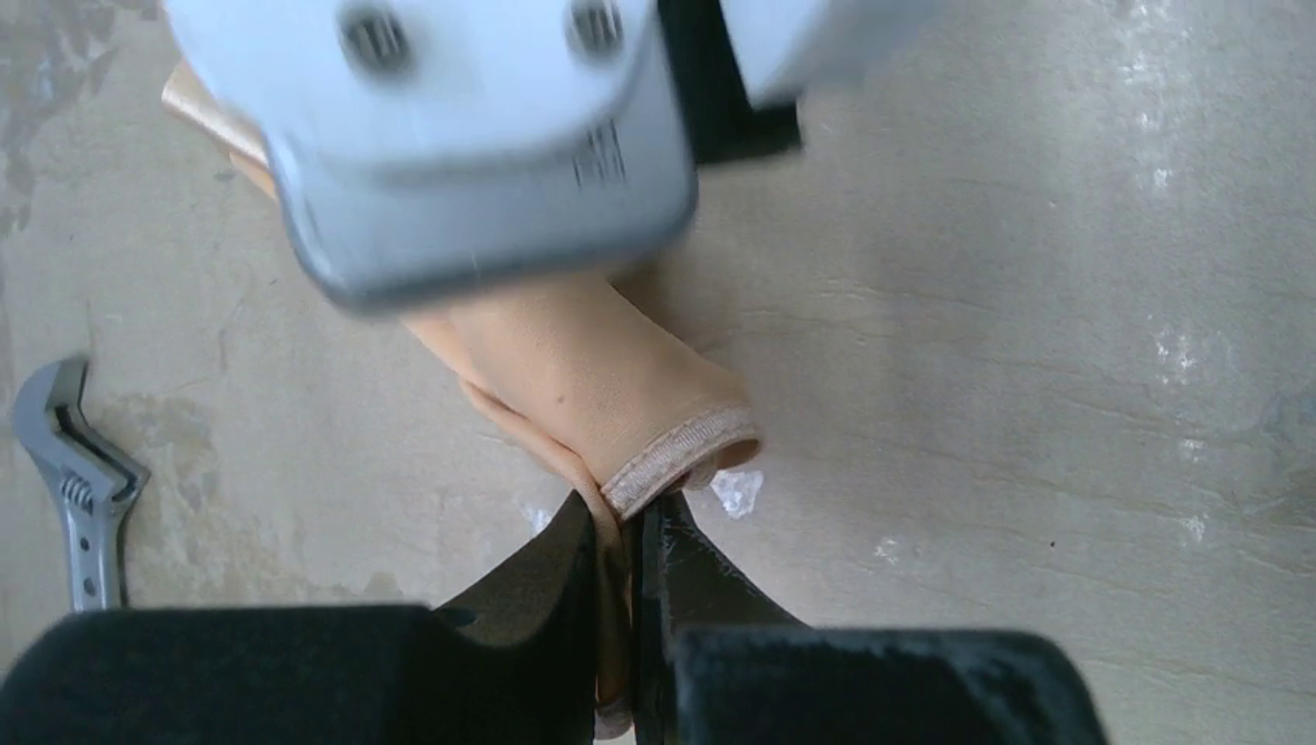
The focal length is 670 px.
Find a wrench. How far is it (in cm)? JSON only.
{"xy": [93, 477], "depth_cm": 28.5}
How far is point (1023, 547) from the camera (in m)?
0.191
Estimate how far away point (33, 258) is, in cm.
30.1
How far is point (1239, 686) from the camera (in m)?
0.179
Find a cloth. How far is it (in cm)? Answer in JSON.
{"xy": [606, 396], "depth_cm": 13.1}
